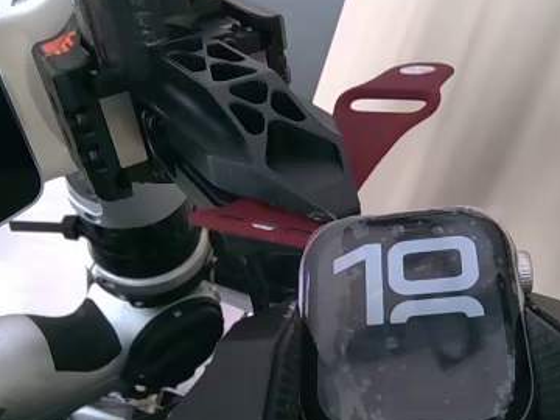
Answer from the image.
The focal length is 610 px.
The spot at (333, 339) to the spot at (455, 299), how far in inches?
0.8in
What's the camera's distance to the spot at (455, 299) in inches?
3.5in
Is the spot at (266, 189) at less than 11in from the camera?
yes
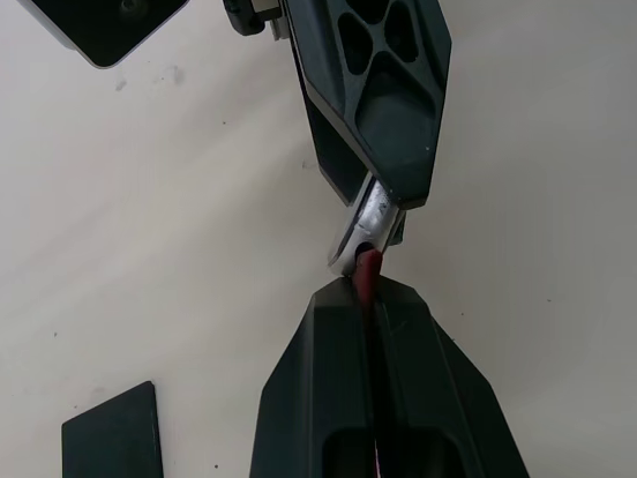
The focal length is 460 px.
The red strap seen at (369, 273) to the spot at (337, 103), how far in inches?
1.2in
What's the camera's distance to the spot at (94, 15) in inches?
4.8in
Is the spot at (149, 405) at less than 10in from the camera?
yes
